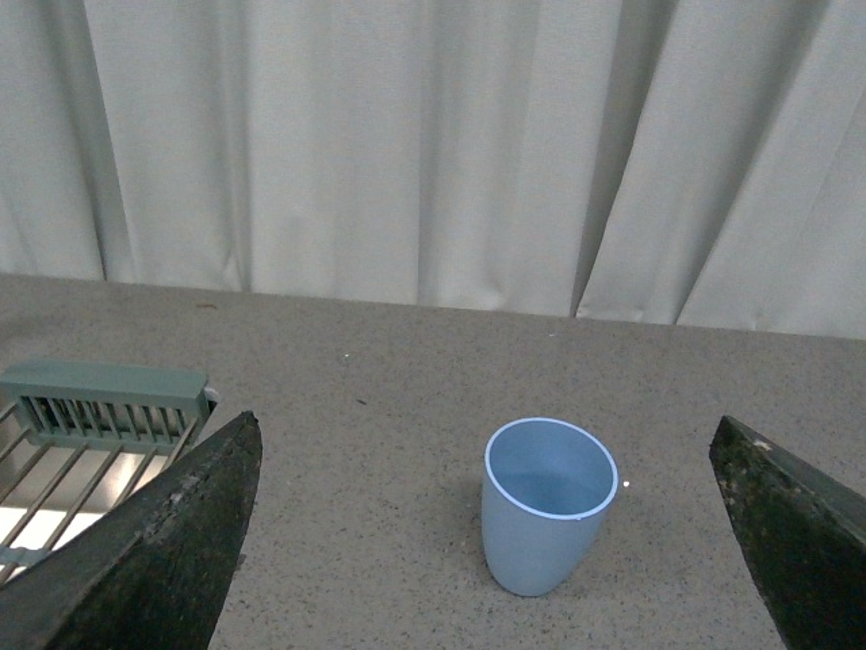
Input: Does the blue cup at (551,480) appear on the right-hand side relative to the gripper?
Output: yes
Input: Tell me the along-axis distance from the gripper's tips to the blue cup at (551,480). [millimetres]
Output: around 197 millimetres
